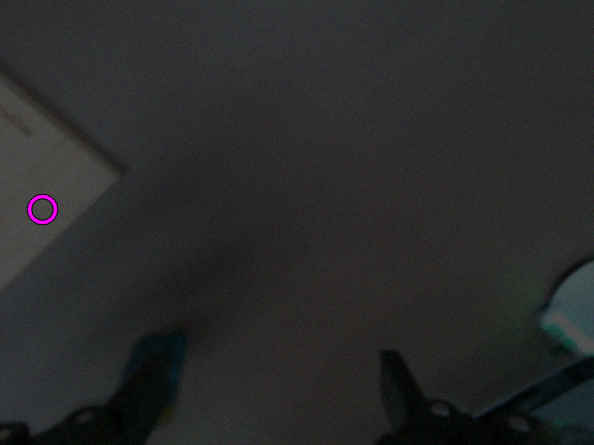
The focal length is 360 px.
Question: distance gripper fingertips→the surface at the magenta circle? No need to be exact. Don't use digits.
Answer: thirty-six centimetres

